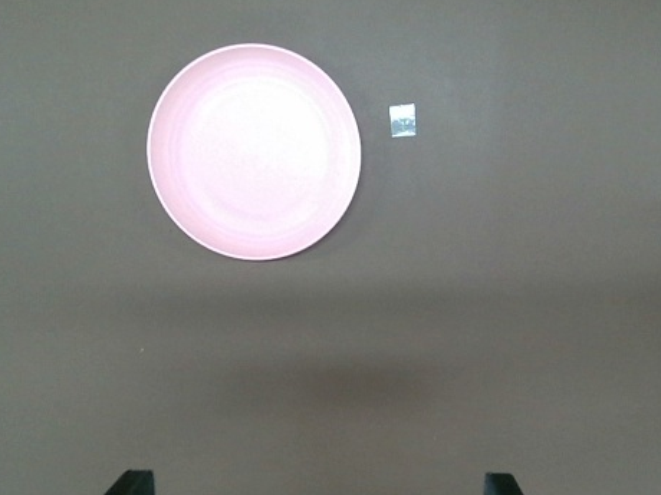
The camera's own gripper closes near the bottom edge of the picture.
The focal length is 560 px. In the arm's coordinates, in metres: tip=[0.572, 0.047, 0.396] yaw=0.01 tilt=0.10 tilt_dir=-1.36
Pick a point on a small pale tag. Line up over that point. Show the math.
Small pale tag: at (403, 121)
Spot straight below the gripper: (338, 263)
Offset right in the image ~ 0.067 m
Offset up in the image ~ 0.138 m
Image right, in the arm's axes = (cos(yaw), sin(yaw)) = (cos(0.01), sin(0.01)) = (1.000, 0.010)
Image up, in the arm's axes = (-sin(yaw), cos(yaw)) = (-0.010, 1.000)
Move = offset right * image right + offset up * image up = 0.067 * (1.000, 0.010) + 0.138 * (-0.010, 1.000) = (0.066, 0.139) m
Goal = tip + move = (0.572, 0.047) + (0.066, 0.139) = (0.638, 0.186) m
Length of the move = sqrt(0.066**2 + 0.139**2) = 0.154 m
Lined up before the move (within 0.02 m)? 0.154 >= 0.02, so no
